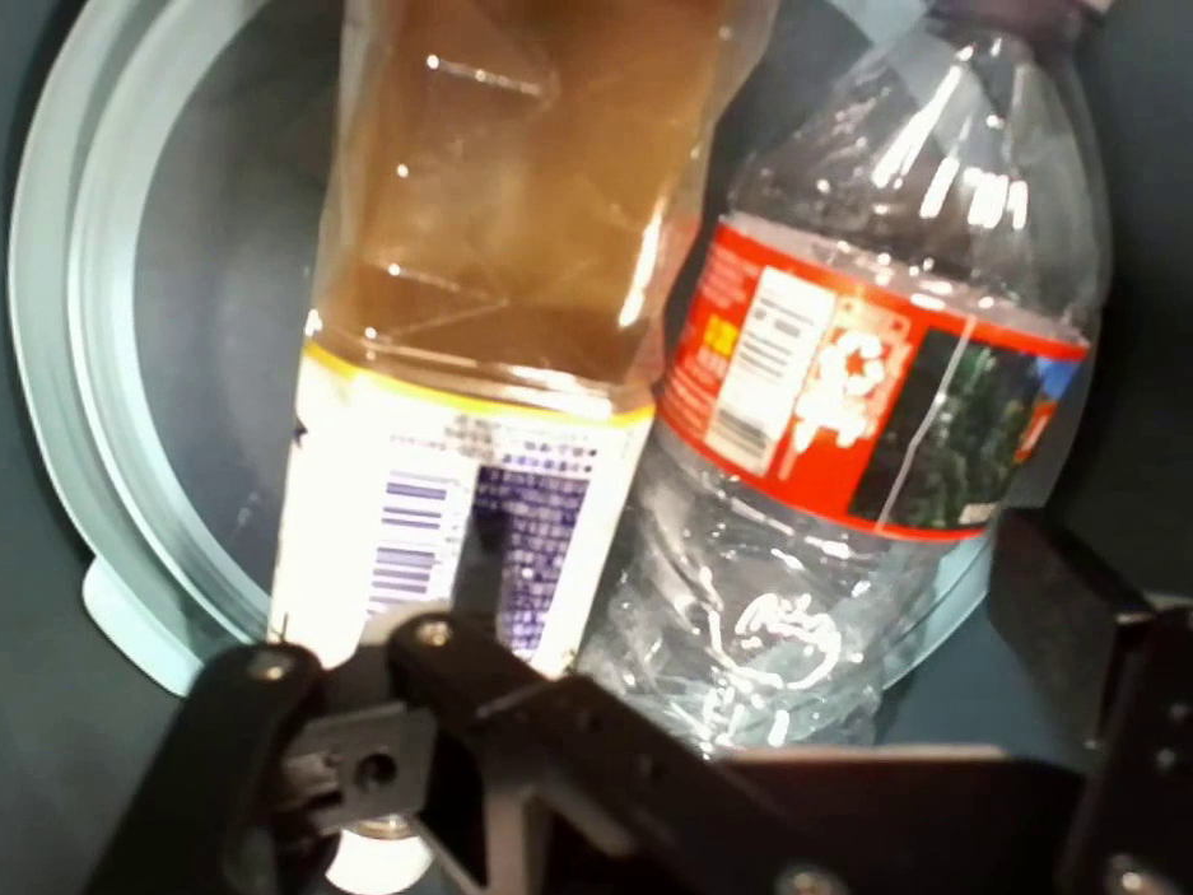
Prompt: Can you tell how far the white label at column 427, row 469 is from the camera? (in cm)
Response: About 15 cm

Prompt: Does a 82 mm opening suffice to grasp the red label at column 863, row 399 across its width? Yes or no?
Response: Yes

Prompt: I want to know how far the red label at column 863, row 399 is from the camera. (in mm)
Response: About 147 mm

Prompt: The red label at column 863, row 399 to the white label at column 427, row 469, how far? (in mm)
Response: About 70 mm

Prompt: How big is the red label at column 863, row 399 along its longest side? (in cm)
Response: About 6 cm

